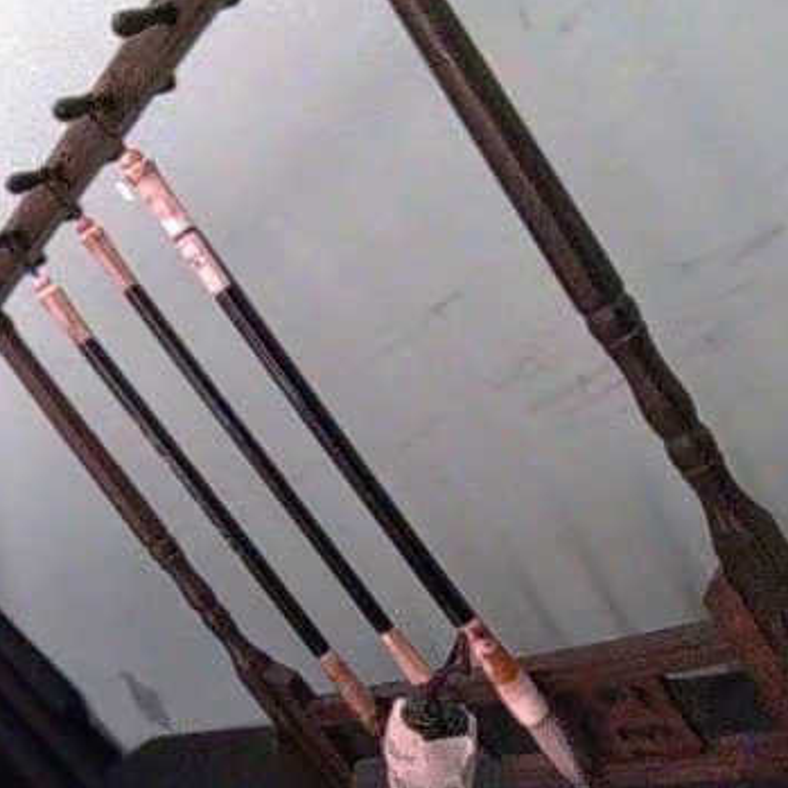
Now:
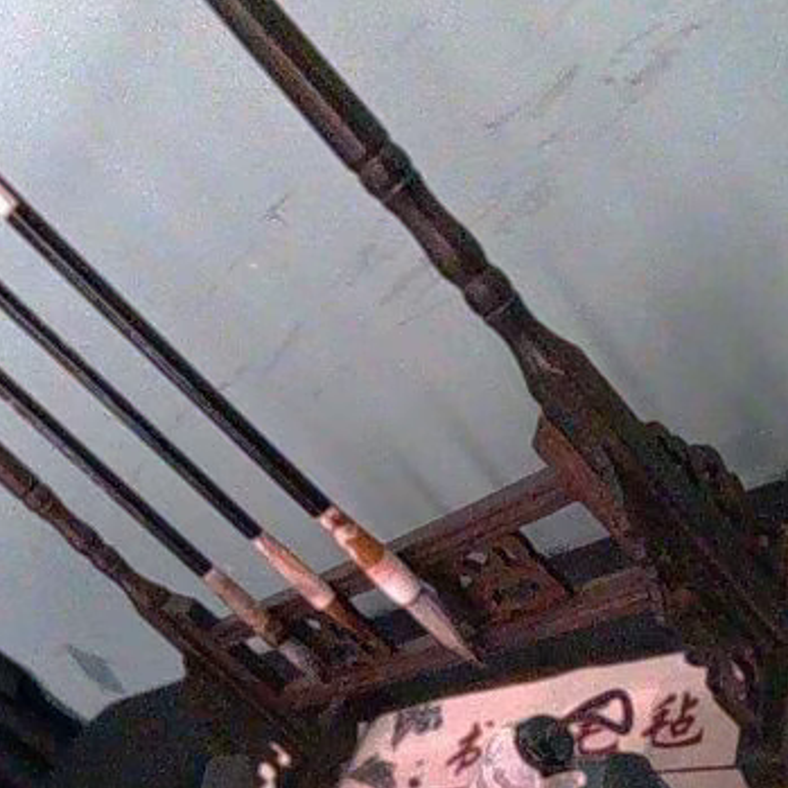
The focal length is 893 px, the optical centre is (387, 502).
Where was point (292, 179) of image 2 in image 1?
[465, 281]
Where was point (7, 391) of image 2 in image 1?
[168, 452]
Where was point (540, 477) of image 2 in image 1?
[703, 629]
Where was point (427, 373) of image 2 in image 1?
[561, 484]
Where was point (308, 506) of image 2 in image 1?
[451, 615]
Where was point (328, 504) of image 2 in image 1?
[471, 615]
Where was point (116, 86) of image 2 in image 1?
[309, 169]
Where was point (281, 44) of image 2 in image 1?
[539, 189]
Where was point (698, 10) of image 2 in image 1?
out of view
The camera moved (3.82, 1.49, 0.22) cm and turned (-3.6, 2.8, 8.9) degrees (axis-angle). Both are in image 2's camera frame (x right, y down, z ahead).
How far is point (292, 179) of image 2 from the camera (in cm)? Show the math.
Same point in image 1: (465, 281)
Lens distortion: small
With the camera's turn undone = (465, 281) rotated by (3.6, -2.8, -8.9) degrees = (382, 215)
Parallax in x = 382 - 292 = 90 px
Pixels from centre = 382 - 387 = -5 px
Depth = (focal length * move right - pixels from centre * move ahead) / parallax = (893 * 3.82 - (-5) * 0.22) / 90 = (3411.26 - (-1.1)) / 90 = 3412.36 / 90 = 37.9 cm
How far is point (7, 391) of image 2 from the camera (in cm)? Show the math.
Same point in image 1: (168, 452)
Lens distortion: small
With the camera's turn undone = (168, 452) rotated by (3.6, -2.8, -8.9) degrees = (111, 433)
Parallax in x = 111 - 7 = 104 px
Pixels from centre = 111 - 387 = -276 px
Depth = (focal length * move right - pixels from centre * move ahead) / parallax = (893 * 3.82 - (-276) * 0.22) / 104 = (3411.26 - (-60.72)) / 104 = 3471.98 / 104 = 33.4 cm
